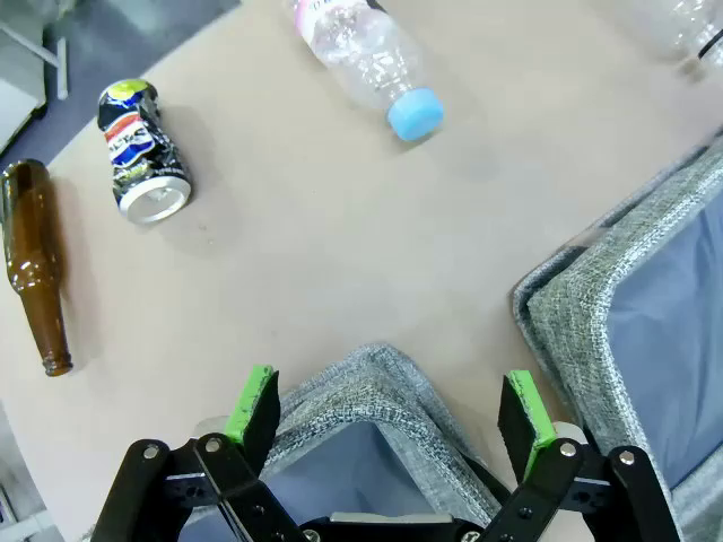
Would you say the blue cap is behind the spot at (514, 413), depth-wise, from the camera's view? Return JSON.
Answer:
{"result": true}
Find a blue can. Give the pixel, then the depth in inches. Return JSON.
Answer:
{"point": [141, 149], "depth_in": 9.7}
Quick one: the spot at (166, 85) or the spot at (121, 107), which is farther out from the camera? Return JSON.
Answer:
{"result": "spot at (166, 85)"}
